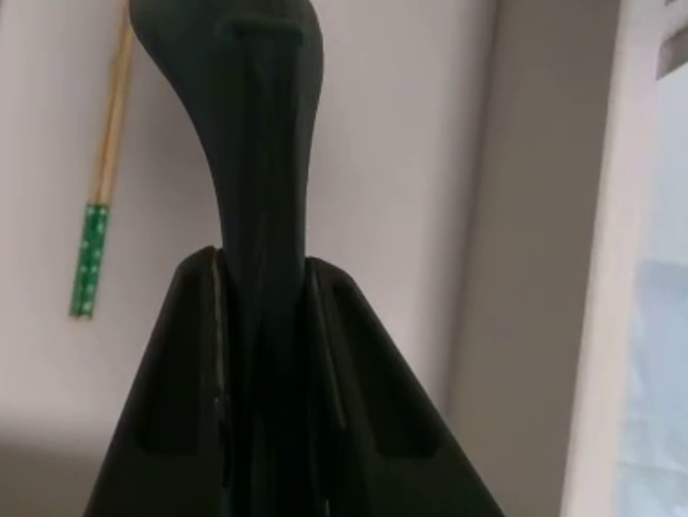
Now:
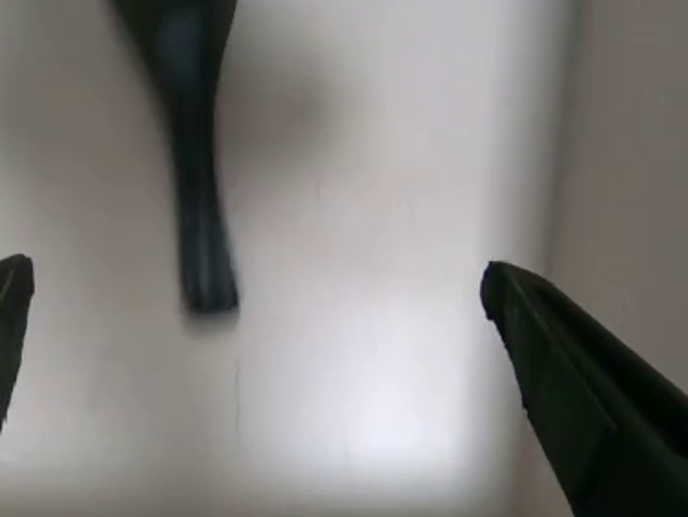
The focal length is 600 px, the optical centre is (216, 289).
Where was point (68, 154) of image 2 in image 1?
[170, 246]
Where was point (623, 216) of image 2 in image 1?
[488, 311]
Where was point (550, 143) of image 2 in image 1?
[462, 268]
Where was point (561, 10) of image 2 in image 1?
[470, 191]
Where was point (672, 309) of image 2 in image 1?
[501, 361]
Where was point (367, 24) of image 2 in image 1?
[353, 190]
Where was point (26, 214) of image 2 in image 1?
[141, 277]
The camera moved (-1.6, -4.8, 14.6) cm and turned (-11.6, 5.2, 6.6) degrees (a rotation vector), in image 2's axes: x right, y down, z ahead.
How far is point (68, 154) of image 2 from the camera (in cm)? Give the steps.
In image 1: (170, 246)
Lens distortion: small
Corrected for the turn = (170, 246) rotated by (11.6, -5.2, -6.6) degrees = (100, 128)
Disparity in x = 100 − 68 = 32 px
Pixels from centre = 100 − 216 = -116 px
Depth = (focal length × move right − pixels from centre × move ahead) ÷ disparity = (600 × (-1.6) − (-116) × 14.6) ÷ 32 = (-960 − (-1693.6)) ÷ 32 = 733.6 ÷ 32 = 22.9 cm
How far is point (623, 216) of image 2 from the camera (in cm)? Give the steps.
In image 1: (488, 311)
Lens distortion: small
Corrected for the turn = (488, 311) rotated by (11.6, -5.2, -6.6) degrees = (423, 162)
Disparity in x = 423 − 623 = -200 px
Pixels from centre = 423 − 216 = 207 px
Depth = (focal length × move right − pixels from centre × move ahead) ÷ disparity = (600 × (-1.6) − 207 × 14.6) ÷ (-200) = (-960 − 3022.2) ÷ (-200) = -3982.2 ÷ (-200) = 19.9 cm
